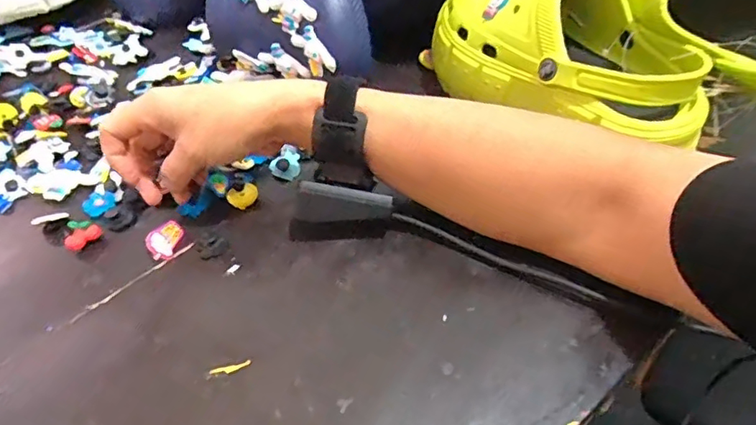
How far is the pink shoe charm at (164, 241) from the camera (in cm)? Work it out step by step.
Edges: (148, 253), (184, 230)
True span ≈ 3.2 cm
Span in the image = √((184 - 148)² + (253 - 230)²) = 43 px
Focal length ≈ 530 px
Depth = focal length × true span / span in the image = 530 × 3.2 / 43 = 39.4 cm
